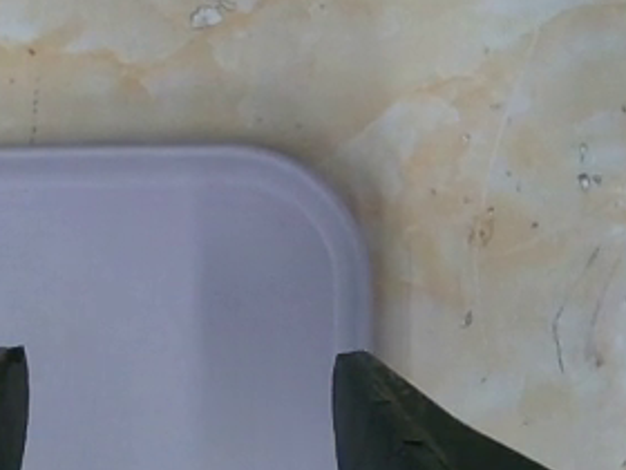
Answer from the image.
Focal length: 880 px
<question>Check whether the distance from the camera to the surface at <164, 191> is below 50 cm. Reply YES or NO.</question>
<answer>YES.</answer>
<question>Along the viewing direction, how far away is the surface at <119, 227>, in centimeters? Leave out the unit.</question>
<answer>22.8</answer>
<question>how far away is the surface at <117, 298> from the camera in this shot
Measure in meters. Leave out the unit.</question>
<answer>0.229</answer>
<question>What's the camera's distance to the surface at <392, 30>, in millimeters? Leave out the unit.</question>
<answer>220</answer>
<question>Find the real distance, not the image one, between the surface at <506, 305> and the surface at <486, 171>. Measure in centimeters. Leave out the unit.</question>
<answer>3.3</answer>
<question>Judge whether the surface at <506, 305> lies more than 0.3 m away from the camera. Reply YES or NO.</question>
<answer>NO.</answer>
